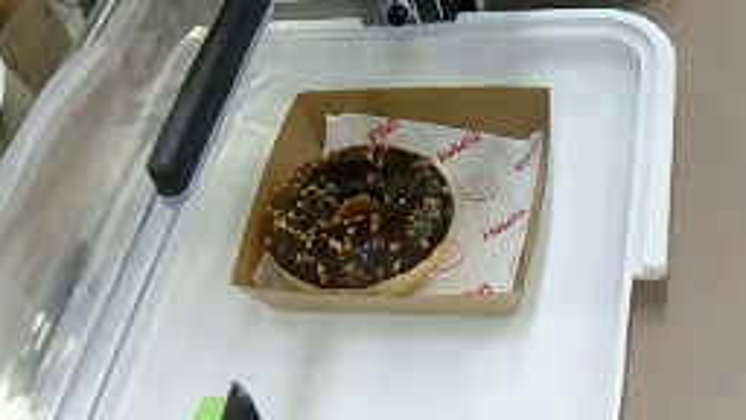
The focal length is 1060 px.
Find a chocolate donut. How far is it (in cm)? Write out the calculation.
Location: (356, 217)
Endpoints: (263, 217), (453, 217)
Apparent size = 453 - 263 = 190 px
Real size ≈ 9.3 cm
Distance from the camera = focal length × real size / apparent size = 1060 × 9.3 / 190 = 51.9 cm
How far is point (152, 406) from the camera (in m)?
0.478
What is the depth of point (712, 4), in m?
0.622
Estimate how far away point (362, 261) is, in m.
0.490
